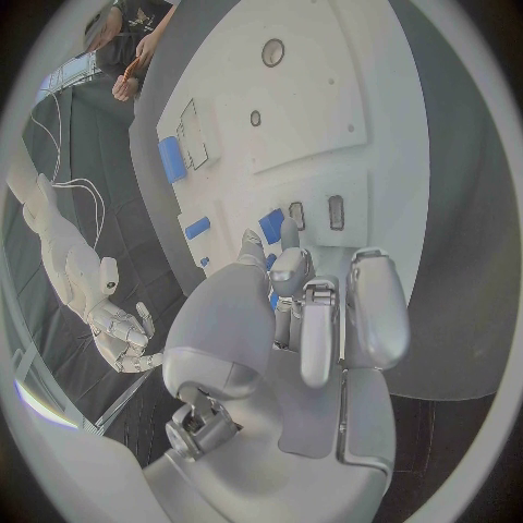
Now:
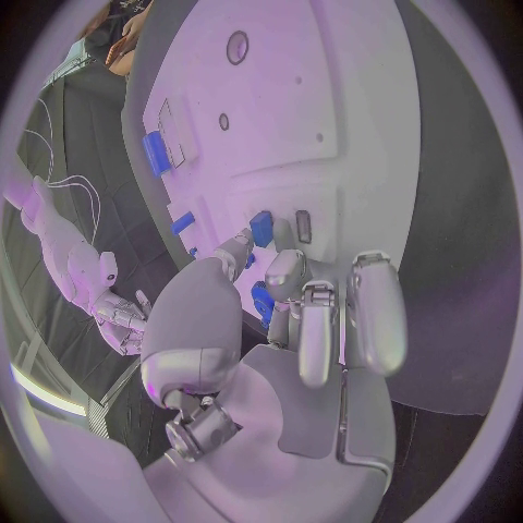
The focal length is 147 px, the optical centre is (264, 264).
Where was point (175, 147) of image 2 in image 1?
[197, 147]
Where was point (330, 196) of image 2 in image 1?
[362, 180]
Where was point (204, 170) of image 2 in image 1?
[225, 171]
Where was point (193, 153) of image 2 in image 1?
[217, 152]
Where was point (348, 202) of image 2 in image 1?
[376, 186]
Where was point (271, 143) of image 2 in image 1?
[305, 135]
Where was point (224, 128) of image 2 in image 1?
[256, 124]
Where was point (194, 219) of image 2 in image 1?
[210, 224]
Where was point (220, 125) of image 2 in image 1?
[251, 122]
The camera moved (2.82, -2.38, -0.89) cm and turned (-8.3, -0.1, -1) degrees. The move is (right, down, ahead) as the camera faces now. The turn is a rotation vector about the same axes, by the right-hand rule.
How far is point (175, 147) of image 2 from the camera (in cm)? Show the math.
In image 1: (197, 147)
Lens distortion: too large to triangulate
Estimated depth ≈ 14.1 cm
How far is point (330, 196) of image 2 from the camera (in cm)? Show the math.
In image 1: (362, 180)
Lens distortion: too large to triangulate
Estimated depth ≈ 8.8 cm
